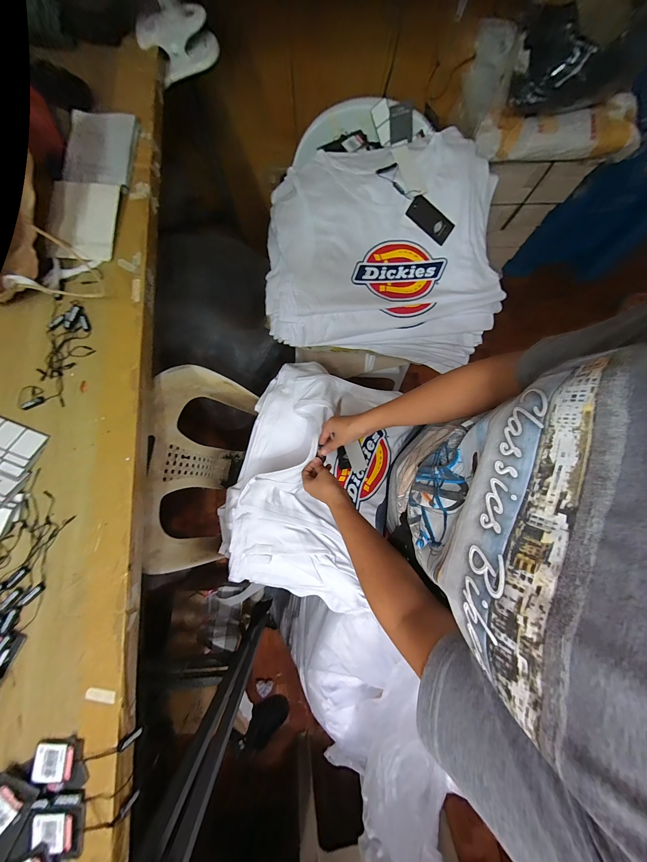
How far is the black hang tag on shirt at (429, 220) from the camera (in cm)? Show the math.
Edges: (411, 202), (448, 236)
Real span ~ 11.2 cm
Span in pixels = sqrt((448 - 411)**2 + (236 - 202)**2) = 50 px
Focal length ~ 280 px
Distance from the camera = focal length * real span / span in pixels = 280 * 11.2 / 50 = 62.7 cm
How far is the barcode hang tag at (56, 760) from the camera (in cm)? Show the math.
Edges: (53, 739), (53, 785)
Real span ~ 5.2 cm
Span in pixels = 785 - 739 = 46 px
Distance from the camera = focal length * real span / span in pixels = 280 * 5.2 / 46 = 31.7 cm
